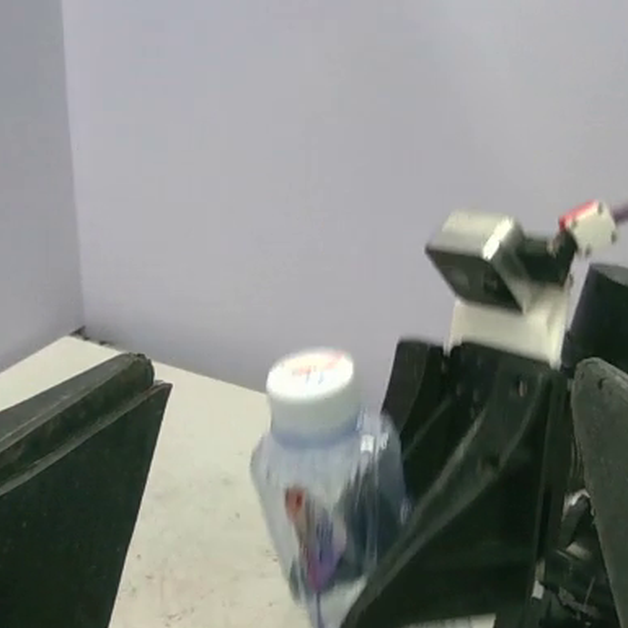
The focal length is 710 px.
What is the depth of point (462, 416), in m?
0.31
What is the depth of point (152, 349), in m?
1.07
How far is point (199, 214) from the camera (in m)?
0.96
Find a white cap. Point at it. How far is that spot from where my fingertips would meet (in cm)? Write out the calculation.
Where the fingertips would meet: at (361, 369), depth ≈ 14.9 cm
White cap: at (310, 385), depth ≈ 23.6 cm
Forward = object depth − fingertip depth = 23.6 − 14.9 = 8.7 cm
Right of the fingertips ≈ -2.0 cm
Down from the fingertips ≈ 1.5 cm
Total distance = √(forward² + right² + down²) = √(8.7² + (-2.0)² + 1.5²) = 9.1 cm
